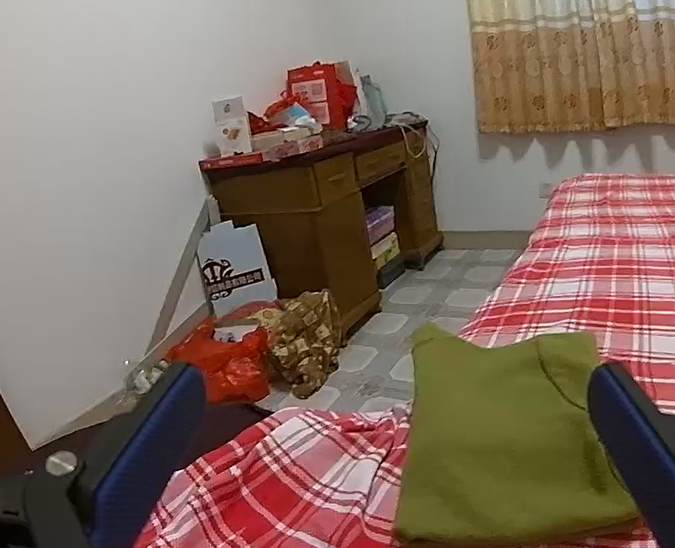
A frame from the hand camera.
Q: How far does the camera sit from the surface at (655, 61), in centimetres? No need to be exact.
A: Approximately 153 centimetres
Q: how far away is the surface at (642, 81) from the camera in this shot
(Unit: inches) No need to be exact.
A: Approximately 63 inches
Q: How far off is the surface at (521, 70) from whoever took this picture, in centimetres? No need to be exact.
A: Approximately 191 centimetres
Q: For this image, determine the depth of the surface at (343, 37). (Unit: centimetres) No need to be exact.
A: Approximately 238 centimetres
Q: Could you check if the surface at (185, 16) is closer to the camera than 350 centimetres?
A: Yes
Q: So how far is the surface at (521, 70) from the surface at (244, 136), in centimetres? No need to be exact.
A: Approximately 133 centimetres
